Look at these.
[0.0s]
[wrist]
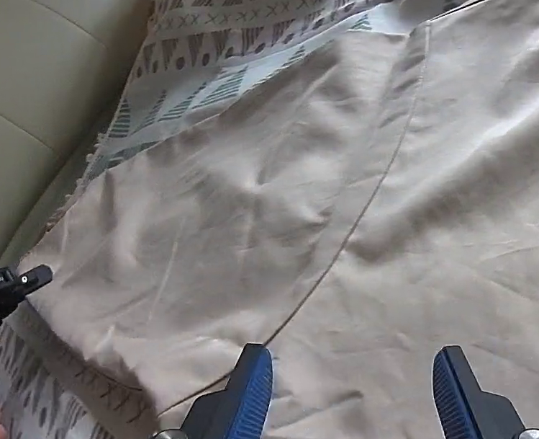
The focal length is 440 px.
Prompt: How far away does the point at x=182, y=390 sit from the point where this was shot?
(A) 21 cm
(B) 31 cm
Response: A

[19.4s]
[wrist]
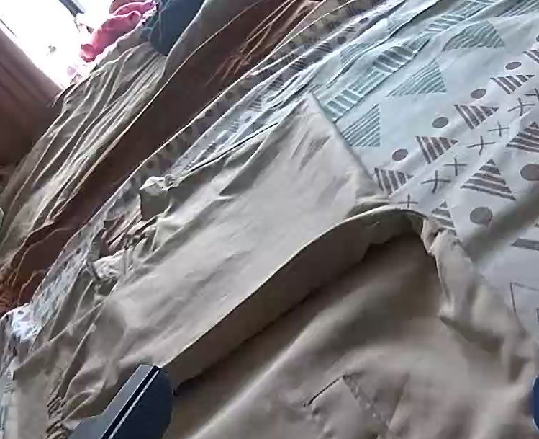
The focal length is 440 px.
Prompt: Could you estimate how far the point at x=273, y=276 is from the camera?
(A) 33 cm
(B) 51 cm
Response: A

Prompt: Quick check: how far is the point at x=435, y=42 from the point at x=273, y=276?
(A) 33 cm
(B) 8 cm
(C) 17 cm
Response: A

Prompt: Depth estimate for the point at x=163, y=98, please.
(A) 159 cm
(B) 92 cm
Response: B

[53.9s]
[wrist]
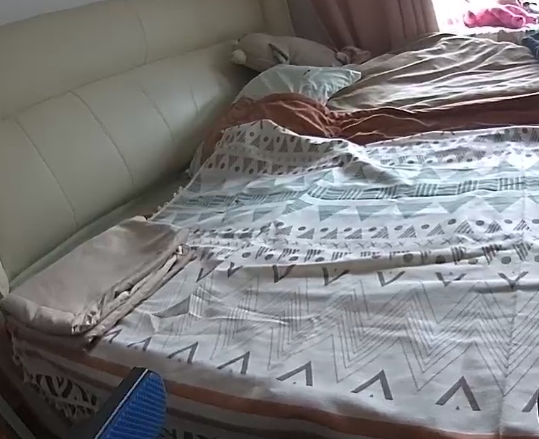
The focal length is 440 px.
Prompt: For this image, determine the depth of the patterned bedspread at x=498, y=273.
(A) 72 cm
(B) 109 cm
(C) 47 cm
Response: C

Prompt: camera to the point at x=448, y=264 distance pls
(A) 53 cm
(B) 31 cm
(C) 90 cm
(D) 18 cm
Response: A

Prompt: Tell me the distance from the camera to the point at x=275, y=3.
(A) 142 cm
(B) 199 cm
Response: B

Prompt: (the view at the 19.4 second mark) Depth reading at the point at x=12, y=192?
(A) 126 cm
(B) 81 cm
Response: A

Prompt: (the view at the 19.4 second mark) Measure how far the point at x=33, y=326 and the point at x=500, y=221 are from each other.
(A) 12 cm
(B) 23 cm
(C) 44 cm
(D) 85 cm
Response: D

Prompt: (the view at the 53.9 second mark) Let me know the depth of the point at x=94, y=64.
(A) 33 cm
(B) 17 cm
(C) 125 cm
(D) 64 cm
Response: C

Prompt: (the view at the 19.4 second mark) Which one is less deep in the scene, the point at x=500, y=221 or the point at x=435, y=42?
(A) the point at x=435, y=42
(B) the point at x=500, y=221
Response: B

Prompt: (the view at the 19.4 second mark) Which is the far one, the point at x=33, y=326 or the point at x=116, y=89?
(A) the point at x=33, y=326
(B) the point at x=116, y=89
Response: B

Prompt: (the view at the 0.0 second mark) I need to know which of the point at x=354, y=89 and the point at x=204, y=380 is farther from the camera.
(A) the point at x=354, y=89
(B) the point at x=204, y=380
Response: A

